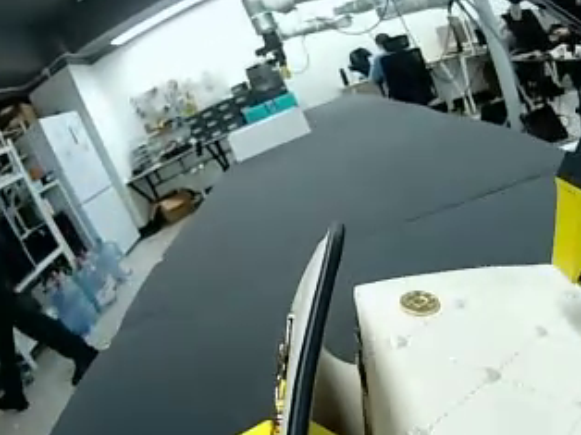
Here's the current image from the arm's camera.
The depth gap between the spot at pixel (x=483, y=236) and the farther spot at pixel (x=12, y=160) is 3.25 meters.
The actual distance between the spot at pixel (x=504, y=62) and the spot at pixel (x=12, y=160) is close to 4.65 meters.
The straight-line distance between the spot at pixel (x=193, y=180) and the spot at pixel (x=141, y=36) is 2.50 meters.
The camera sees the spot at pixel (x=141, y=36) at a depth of 5.33 meters.
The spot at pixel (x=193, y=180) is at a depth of 5.58 meters.
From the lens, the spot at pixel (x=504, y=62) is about 1.91 meters away.
